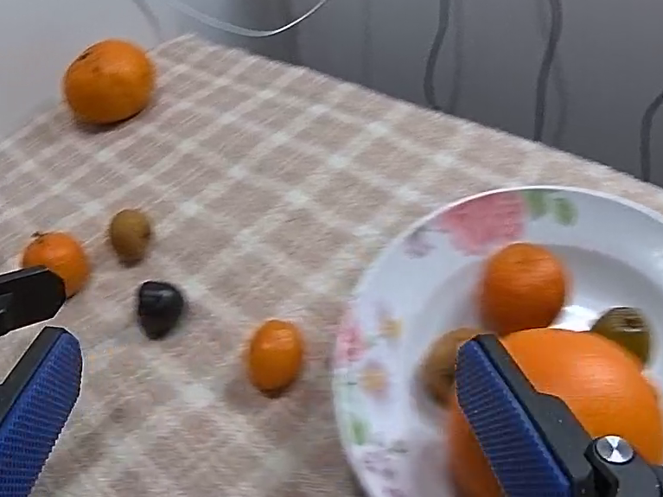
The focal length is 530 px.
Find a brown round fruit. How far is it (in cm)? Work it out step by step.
Location: (129, 235)
Endpoints: (130, 209), (130, 264)
Span in the image = 264 - 209 = 55 px
Actual span: about 2.9 cm
Depth = focal length * actual span / span in the image = 530 * 2.9 / 55 = 27.9 cm
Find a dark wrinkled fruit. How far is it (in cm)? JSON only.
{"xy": [157, 302], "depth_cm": 23.2}
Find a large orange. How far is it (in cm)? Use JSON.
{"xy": [580, 367], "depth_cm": 12.3}
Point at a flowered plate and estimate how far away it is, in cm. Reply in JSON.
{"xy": [623, 254], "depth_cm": 19.7}
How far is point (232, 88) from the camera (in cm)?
40.0
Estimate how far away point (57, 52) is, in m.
0.426
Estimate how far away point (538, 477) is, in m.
0.071
